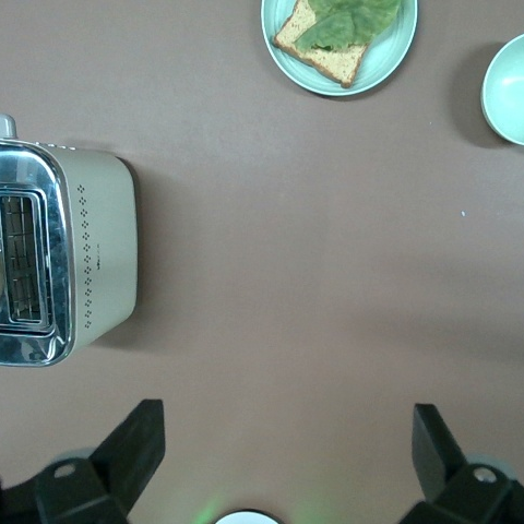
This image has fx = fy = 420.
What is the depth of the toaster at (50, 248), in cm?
46.6
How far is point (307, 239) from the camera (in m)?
0.612
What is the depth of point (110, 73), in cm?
58.1
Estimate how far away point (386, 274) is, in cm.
61.7
